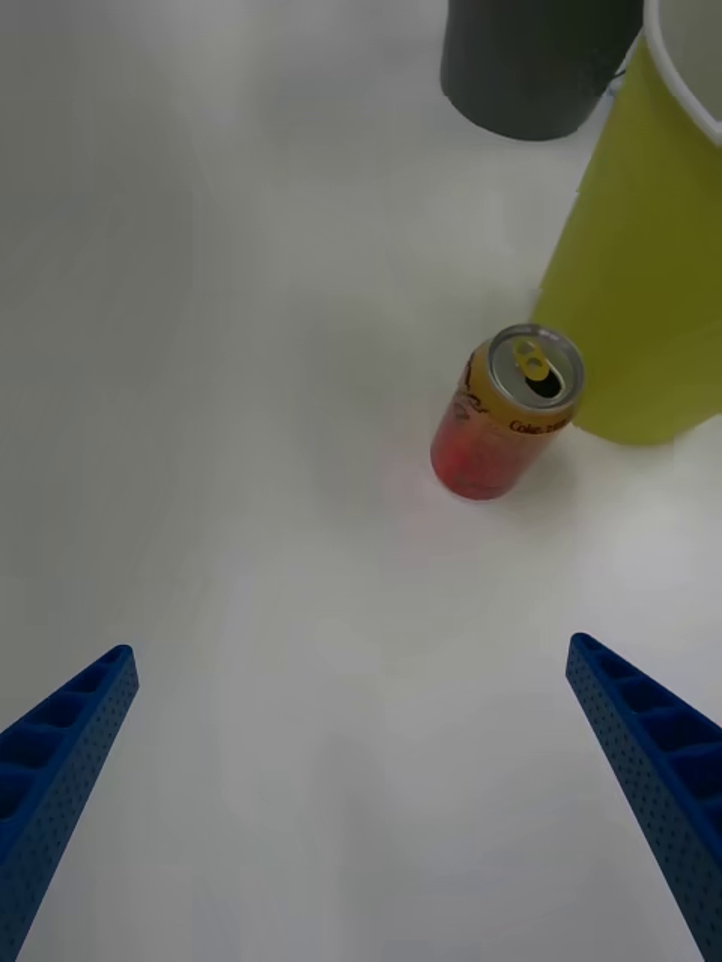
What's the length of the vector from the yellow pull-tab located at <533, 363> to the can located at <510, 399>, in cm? 2.5 cm or so.
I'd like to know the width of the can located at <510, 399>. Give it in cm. Maybe 6.0 cm.
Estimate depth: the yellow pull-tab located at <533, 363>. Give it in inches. Roughly 12.0 in from the viewpoint.
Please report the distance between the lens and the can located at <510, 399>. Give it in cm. About 29.8 cm.
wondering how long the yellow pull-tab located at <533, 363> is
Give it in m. It's 0.023 m long.
